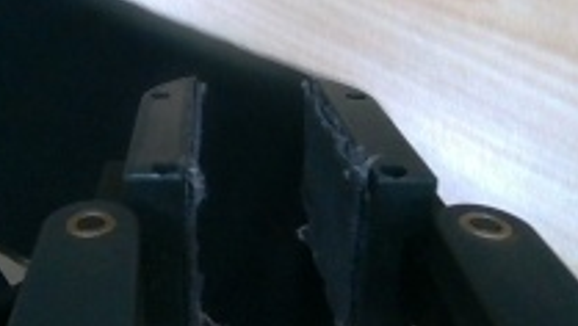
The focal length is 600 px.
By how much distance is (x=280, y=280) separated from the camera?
16.6 cm

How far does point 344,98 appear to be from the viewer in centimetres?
10.2

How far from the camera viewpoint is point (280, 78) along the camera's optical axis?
18.1 cm

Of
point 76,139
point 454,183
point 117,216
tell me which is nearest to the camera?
point 117,216

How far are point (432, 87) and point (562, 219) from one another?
53 mm

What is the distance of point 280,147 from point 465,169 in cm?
5.5

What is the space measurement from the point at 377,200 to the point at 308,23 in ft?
0.389

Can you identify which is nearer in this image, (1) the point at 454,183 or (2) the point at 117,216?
(2) the point at 117,216

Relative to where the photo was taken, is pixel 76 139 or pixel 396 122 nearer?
pixel 76 139

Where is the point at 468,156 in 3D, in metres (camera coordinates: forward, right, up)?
(0.189, 0.052, 0.003)

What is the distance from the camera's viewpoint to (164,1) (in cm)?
17.9

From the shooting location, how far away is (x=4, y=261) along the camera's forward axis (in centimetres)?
15.4

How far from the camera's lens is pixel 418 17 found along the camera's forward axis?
19.5cm

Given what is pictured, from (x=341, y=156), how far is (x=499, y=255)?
0.025 m

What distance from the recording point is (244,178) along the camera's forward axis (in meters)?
0.171

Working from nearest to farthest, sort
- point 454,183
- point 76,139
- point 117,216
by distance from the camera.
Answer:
1. point 117,216
2. point 76,139
3. point 454,183

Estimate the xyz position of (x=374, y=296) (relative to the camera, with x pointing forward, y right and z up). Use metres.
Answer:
(0.084, 0.011, -0.017)

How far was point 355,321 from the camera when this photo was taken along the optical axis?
0.279 ft

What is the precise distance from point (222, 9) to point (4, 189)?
84 millimetres

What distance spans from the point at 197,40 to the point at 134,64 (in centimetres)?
2.1

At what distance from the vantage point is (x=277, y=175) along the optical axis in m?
0.174

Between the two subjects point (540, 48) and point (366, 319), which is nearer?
point (366, 319)

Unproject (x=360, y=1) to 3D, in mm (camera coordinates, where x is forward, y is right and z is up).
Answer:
(192, 22, 51)
